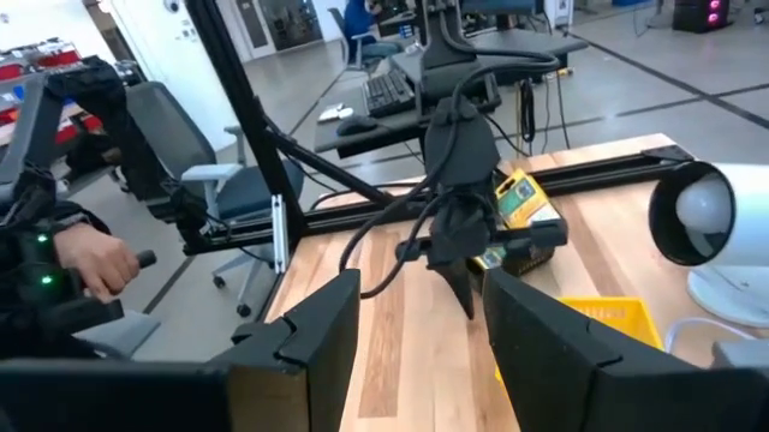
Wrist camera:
Prompt: How far away from the fingertips is the yellow bin at 620,312? (Unit: cm) No need to be exact.
Response: 42 centimeters.

